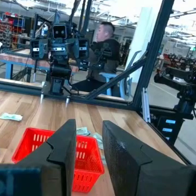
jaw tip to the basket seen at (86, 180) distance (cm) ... 23
